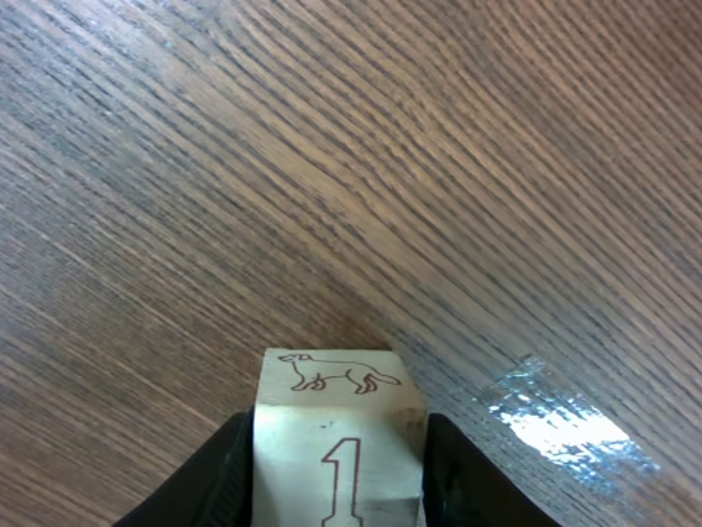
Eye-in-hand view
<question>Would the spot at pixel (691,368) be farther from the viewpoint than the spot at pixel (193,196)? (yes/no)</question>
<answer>Yes</answer>
